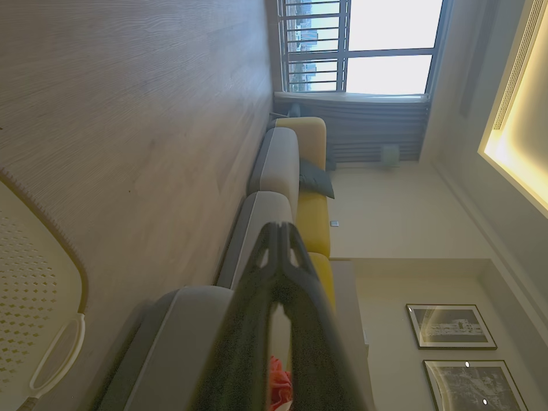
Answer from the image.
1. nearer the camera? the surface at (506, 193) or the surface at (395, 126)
The surface at (506, 193)
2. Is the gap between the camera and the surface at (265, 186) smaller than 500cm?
Yes
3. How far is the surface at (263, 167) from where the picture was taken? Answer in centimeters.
Roughly 227cm
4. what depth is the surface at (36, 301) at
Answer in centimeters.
Roughly 43cm
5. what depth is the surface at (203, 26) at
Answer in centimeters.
Roughly 131cm
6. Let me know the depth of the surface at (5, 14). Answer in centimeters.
Roughly 45cm
